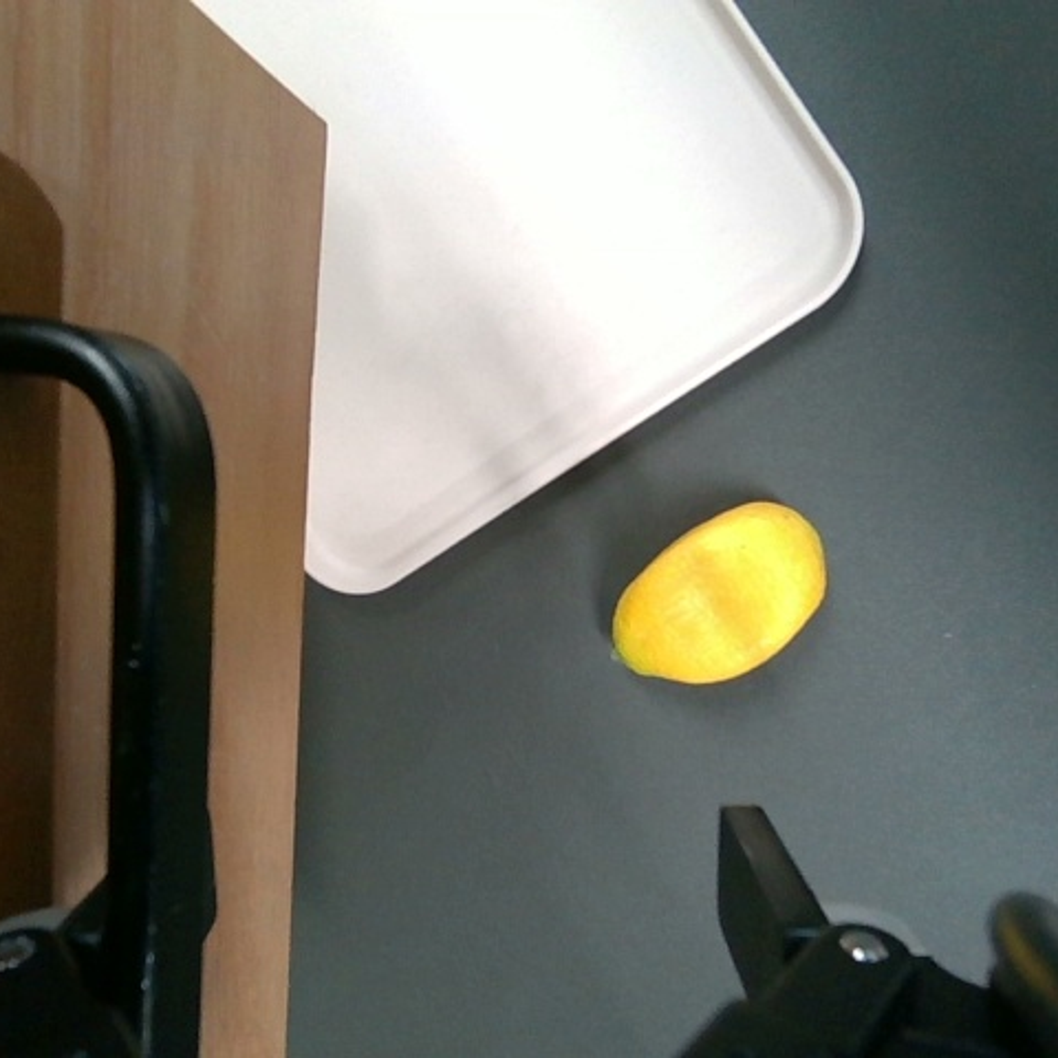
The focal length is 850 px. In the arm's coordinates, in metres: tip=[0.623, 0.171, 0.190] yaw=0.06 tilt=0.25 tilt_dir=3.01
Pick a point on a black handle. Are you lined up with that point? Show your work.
Black handle: at (150, 640)
Spot straight below the gripper: (615, 615)
Gap right in the image ≈ -0.016 m
Gap up in the image ≈ 0.046 m (measured in the arm's xy plane; from this camera angle, the point appears below the landing spot)
Image right, in the arm's axes = (cos(yaw), sin(yaw)) = (cos(0.06), sin(0.06)) = (0.998, 0.060)
Image up, in the arm's axes = (-sin(yaw), cos(yaw)) = (-0.060, 0.998)
Move = gap right · image right + gap up · image up = -0.016 · (0.998, 0.060) + 0.046 · (-0.060, 0.998) = (-0.019, 0.045) m
Target = tip + move = (0.623, 0.171) + (-0.019, 0.045) = (0.604, 0.216) m
Distance to move = √((-0.019)² + 0.045²) = 0.049 m
Lined up (within 0.02 m)? 0.049 ≥ 0.02, so no
